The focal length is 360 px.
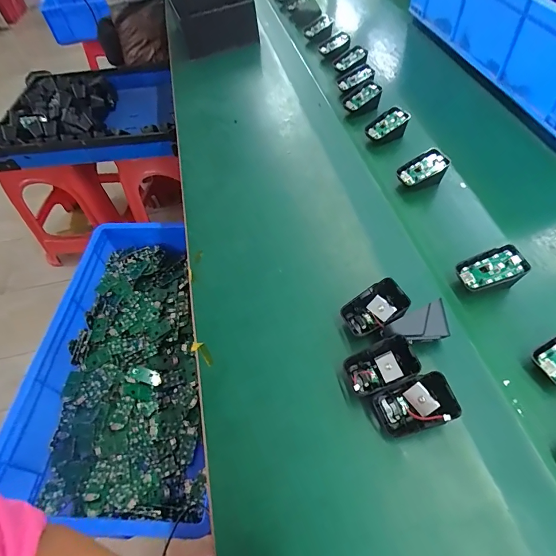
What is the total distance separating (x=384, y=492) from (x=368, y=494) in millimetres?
14

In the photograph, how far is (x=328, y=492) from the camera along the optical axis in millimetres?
322

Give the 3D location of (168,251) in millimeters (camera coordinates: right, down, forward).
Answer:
(-285, -70, 951)

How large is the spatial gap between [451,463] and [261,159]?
19.65 inches

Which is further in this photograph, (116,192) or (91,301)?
(116,192)

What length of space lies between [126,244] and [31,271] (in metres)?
0.77

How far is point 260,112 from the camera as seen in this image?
72.7 centimetres

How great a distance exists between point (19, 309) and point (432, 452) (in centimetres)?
152.3

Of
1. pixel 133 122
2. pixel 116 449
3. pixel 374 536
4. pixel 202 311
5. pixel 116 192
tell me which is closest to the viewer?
pixel 374 536

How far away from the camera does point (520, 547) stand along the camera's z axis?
0.29 metres

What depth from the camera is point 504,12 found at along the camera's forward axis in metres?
0.64

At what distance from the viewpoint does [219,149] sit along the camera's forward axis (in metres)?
0.63

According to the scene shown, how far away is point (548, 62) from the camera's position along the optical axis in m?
0.57

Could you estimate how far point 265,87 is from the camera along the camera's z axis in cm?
76.6

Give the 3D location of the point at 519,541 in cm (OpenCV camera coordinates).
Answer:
(19.2, 20.9, 28.9)

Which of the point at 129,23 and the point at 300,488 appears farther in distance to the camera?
the point at 129,23

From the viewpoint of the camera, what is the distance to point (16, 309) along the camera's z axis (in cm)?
137.1

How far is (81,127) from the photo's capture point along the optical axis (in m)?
1.05

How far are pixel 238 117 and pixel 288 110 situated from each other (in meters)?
0.10

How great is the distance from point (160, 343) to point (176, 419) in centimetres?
16.9

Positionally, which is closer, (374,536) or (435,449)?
(374,536)

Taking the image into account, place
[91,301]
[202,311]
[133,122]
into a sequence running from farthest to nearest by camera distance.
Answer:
[133,122] → [91,301] → [202,311]

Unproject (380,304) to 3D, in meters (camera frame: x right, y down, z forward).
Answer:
(0.115, 0.029, 0.409)
